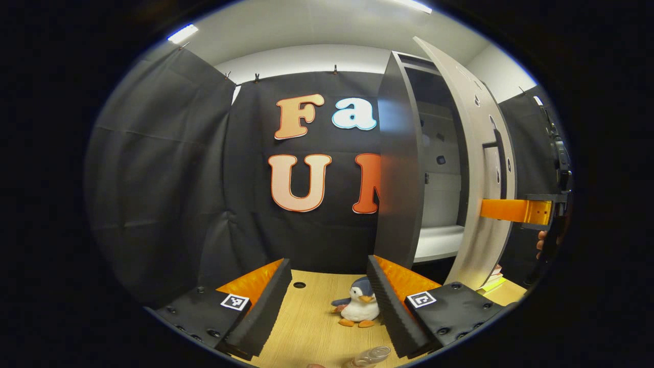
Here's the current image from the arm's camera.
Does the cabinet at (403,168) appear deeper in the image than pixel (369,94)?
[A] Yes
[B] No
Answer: B
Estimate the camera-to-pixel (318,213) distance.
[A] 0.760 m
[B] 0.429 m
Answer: A
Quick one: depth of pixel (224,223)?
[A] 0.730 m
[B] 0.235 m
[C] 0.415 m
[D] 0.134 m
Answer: A
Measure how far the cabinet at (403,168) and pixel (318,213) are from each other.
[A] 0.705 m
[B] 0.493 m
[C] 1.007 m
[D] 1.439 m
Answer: B
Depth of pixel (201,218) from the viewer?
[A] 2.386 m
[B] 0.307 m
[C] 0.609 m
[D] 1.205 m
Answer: C
